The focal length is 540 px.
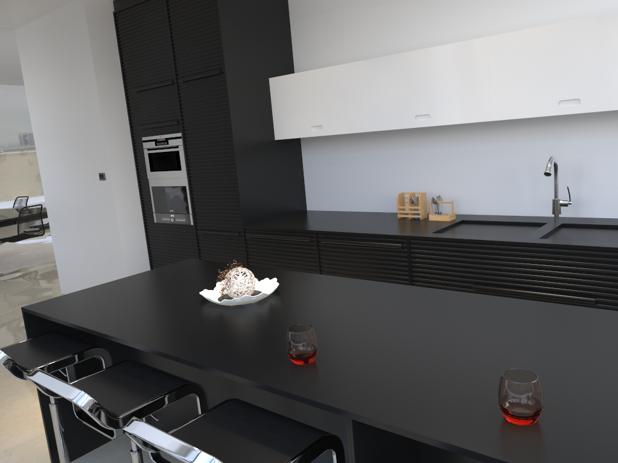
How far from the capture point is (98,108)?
4868 mm

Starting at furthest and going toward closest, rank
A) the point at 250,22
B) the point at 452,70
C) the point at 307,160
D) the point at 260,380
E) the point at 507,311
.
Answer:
the point at 307,160, the point at 250,22, the point at 452,70, the point at 507,311, the point at 260,380

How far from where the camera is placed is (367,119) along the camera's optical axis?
396cm

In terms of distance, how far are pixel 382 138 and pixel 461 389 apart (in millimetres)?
3148

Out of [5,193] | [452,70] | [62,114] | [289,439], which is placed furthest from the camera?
[5,193]

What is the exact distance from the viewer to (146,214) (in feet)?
17.1

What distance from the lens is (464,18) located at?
12.2 feet

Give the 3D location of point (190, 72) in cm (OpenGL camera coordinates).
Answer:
(-98, 131, -441)

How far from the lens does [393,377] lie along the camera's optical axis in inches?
58.3

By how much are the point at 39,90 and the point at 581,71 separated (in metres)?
5.05

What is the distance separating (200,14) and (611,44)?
289 centimetres

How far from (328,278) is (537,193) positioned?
187cm

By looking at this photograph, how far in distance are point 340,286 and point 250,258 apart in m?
2.08

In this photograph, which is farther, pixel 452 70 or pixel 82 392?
pixel 452 70

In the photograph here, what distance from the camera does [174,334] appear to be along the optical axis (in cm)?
197

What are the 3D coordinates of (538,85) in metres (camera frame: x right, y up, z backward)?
(1.36, 0.86, -3.17)

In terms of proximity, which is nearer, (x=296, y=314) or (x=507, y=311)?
(x=507, y=311)

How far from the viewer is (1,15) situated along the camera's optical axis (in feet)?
16.6

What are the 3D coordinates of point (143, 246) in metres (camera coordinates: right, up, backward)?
(-1.63, -0.15, -5.26)

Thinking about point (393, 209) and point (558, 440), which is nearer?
point (558, 440)

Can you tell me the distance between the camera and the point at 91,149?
510cm

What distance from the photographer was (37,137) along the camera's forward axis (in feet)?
19.0

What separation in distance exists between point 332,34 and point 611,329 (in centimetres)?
344
